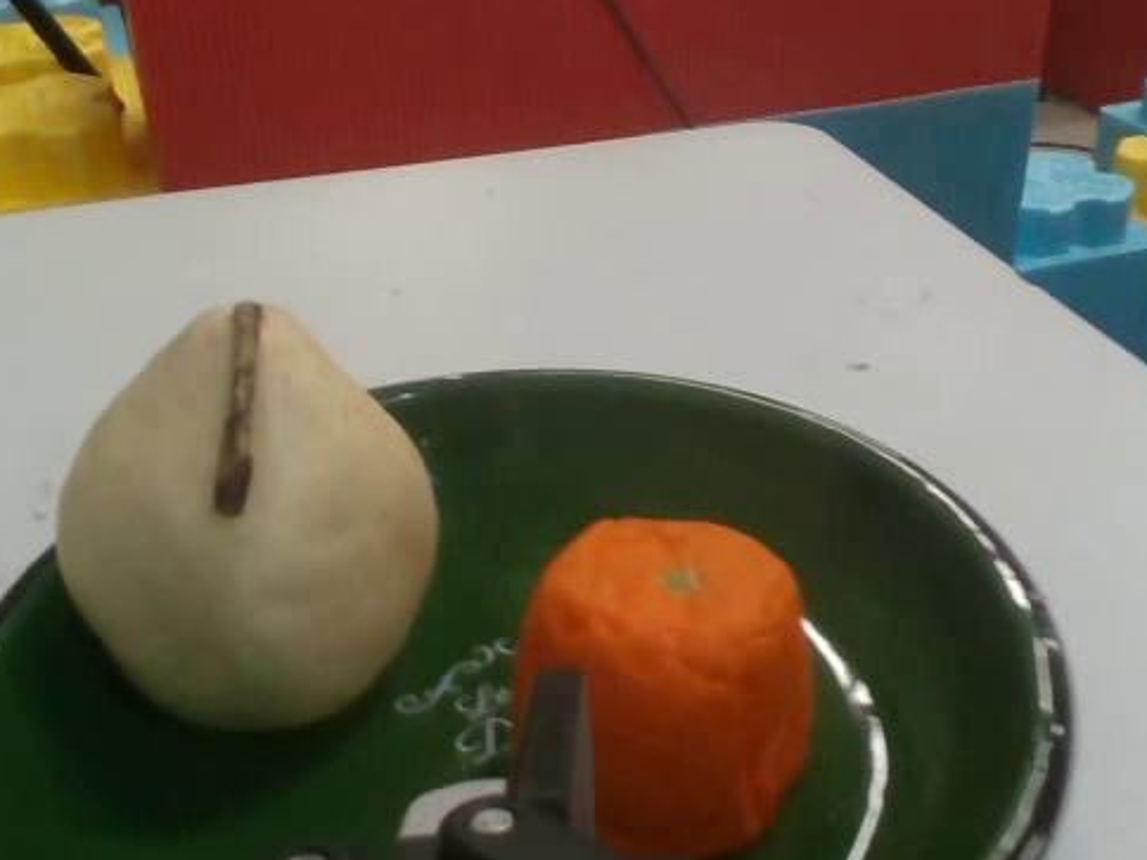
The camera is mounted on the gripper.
Query: What distance separates the beige pear near (250,512) from the green plate near (93,813)?
Result: 7.0 centimetres
Query: Estimate how far from the lens the green plate is.
Result: 28.6 centimetres
Query: The beige pear less wide than 4 centimetres? Answer yes or no.
Result: No
Query: If I'm looking through this camera, how far away is the beige pear?
Result: 27.4 centimetres
